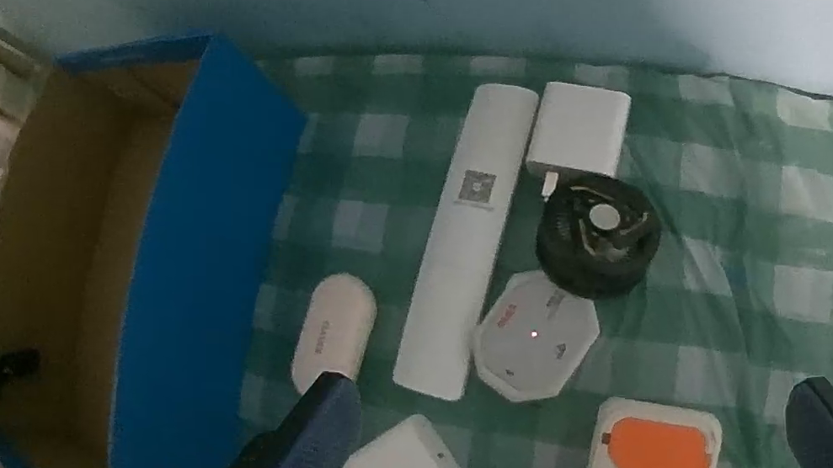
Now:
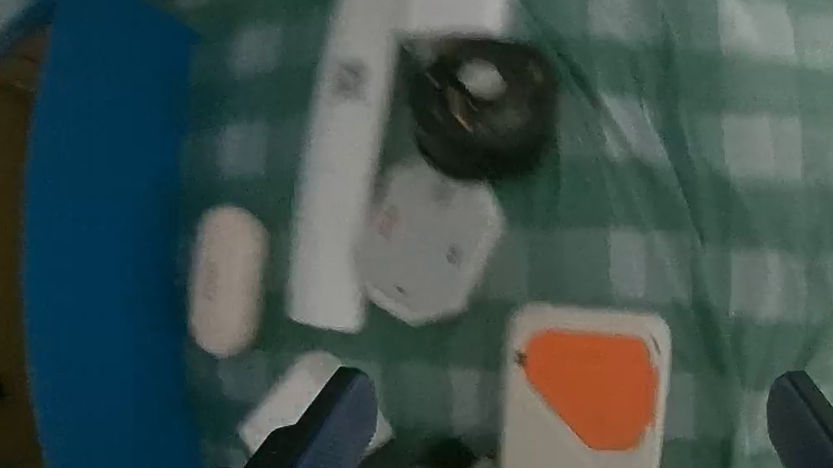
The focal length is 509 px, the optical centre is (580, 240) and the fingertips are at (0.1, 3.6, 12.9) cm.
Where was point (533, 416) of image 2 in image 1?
out of view
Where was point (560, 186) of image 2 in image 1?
[645, 306]
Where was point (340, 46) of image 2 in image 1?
[470, 156]
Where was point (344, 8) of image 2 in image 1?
[474, 123]
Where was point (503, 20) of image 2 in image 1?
[615, 164]
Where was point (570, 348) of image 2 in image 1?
[646, 434]
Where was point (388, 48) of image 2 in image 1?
[513, 166]
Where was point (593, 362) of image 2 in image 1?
[663, 446]
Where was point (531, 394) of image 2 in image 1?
[610, 466]
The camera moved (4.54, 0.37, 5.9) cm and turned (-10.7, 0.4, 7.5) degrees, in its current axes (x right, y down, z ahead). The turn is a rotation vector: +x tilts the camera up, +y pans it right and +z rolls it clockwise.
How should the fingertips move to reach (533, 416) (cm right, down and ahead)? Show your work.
Same point in image 1: out of view, so can't triangulate
Depth ≈ 19.6 cm
Right of the camera ≈ -1.9 cm
Down from the camera ≈ 7.1 cm
From the fingertips = (right, down, depth) - fingertips = (-1.9, 7.1, 19.6) - (0.1, 3.6, 12.9) = (-2.0, 3.5, 6.7) cm
Between the fingers? no
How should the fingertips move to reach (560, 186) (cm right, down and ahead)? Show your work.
Same point in image 1: (645, 306)
Lens distortion: small
Without the rotation = (645, 306) rotated by (10.7, -0.4, -7.5) degrees = (643, 202)
Shift in x = 643 - 560 = 83 px
Pixels from centre = 643 - 580 = 63 px
Depth = (focal length × move right - pixels from centre × move ahead) / shift = (509 × 4.54 - 63 × 5.9) / 83 = (2310.86 - 371.7) / 83 = 1939.16 / 83 = 23.4 cm
Right of the camera = (x - centre x) × depth / focal length = (560 - 580) × 23.4 / 509 = -0.9 cm
Down from the camera = (y - centre y) × depth / focal length = (186 - 240) × 23.4 / 509 = -2.5 cm
From the fingertips = (right, down, depth) - fingertips = (-0.9, -2.5, 23.4) - (0.1, 3.6, 12.9) = (-1.0, -6.1, 10.5) cm
Between the fingers? no
